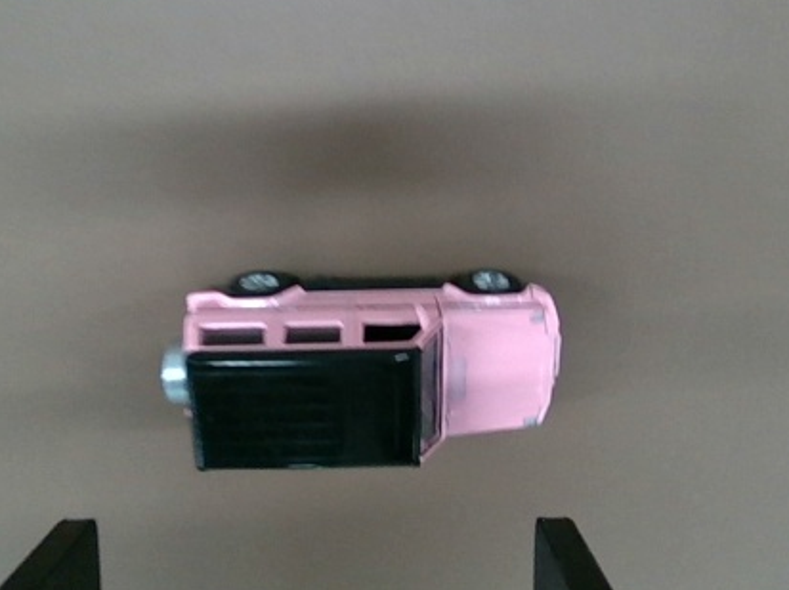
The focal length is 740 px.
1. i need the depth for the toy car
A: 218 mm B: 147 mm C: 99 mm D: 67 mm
A
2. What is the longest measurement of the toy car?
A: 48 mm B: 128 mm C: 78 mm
B
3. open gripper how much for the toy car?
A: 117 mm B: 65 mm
B
